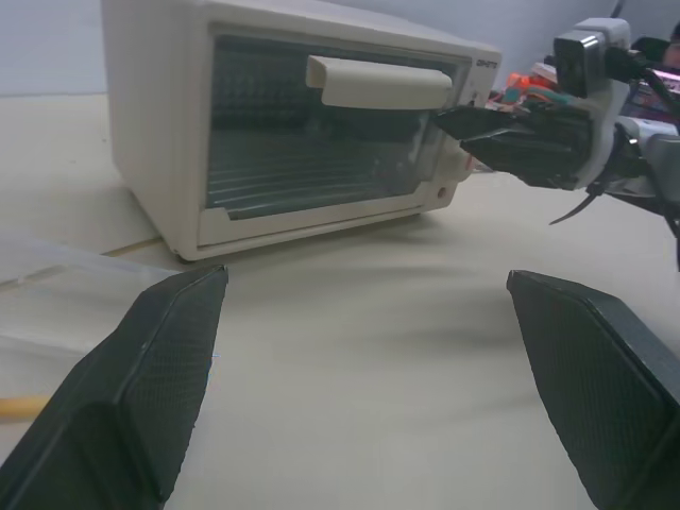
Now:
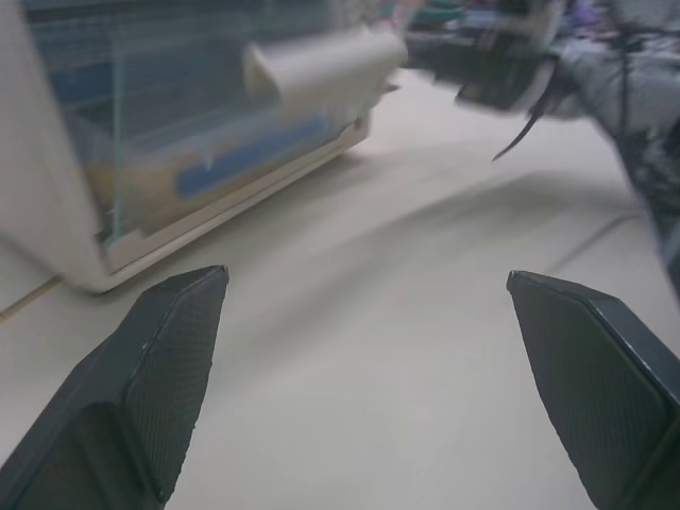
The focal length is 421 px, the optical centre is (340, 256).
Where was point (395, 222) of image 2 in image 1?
[446, 287]
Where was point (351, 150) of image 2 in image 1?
[429, 213]
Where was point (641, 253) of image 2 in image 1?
hidden
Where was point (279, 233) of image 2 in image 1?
[343, 262]
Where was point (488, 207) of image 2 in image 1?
hidden
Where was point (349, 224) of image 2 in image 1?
[404, 275]
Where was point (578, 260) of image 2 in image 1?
hidden
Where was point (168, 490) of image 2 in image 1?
on the gripper
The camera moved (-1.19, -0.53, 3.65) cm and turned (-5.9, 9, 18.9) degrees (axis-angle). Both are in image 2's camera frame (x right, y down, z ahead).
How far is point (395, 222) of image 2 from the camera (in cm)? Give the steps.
Match in image 1: (446, 287)
Lens distortion: small
Corrected for the turn = (446, 287) rotated by (5.9, -9, -18.9) degrees = (376, 220)
Parallax in x = 376 - 395 = -19 px
Pixels from centre = 376 - 340 = 36 px
Depth = (focal length × move right - pixels from centre × move ahead) / parallax = (421 × (-1.19) - 36 × 3.65) / (-19) = (-500.99 - 131.4) / (-19) = -632.39 / (-19) = 33.3 cm
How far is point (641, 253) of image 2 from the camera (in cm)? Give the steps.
Match in image 1: hidden, so can't triangulate
Depth by eye ≈ 30.1 cm
